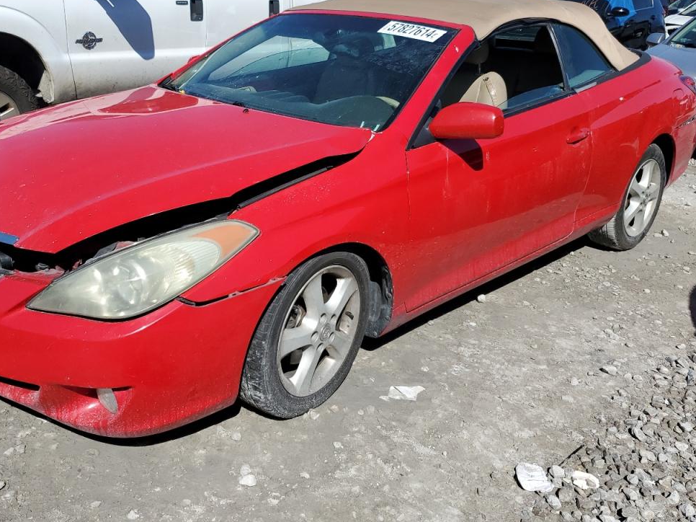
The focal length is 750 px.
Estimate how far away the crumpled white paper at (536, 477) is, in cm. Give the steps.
Opposite edges: (516, 479), (550, 479)
True size ≈ 12.4 cm
Size in the image = 550 − 516 = 34 px
Distance from the camera = focal length × true size / size in the image = 750 × 12.4 / 34 = 273.5 cm
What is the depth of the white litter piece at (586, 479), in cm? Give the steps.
Opposite edges: (570, 478), (600, 484)
True size ≈ 11.0 cm
Size in the image = √((600 − 570)² + (484 − 478)²) = 31 px
Distance from the camera = focal length × true size / size in the image = 750 × 11.0 / 31 = 266.1 cm
